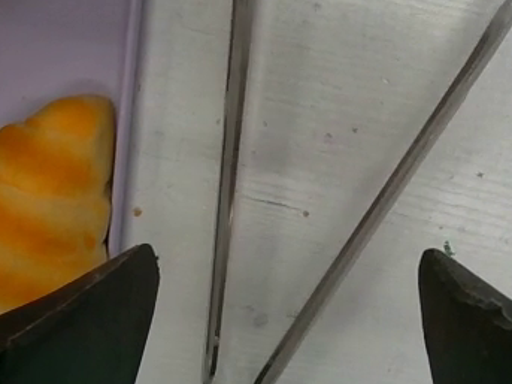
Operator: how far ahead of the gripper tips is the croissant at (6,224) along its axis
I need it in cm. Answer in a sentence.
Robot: The approach-axis offset between the TCP and the croissant at (6,224) is 4.3 cm.
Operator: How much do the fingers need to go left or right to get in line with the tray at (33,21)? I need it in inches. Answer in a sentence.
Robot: Seen from the wrist camera, the tray at (33,21) is offset from the fingertips by 4.1 in left.
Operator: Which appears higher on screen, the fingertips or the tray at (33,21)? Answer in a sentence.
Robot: In the photo, the tray at (33,21) appears higher than the fingertips.
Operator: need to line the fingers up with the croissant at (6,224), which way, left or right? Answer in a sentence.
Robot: The croissant at (6,224) is positioned to the gripper's left.
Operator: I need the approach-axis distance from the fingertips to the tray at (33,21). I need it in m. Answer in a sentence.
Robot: Projected onto the approach axis, the distance from the fingertips to the tray at (33,21) comes to 0.117 m.
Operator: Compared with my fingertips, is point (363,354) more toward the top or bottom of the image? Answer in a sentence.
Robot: Point (363,354) is nearer the bottom of the image than the fingertips.
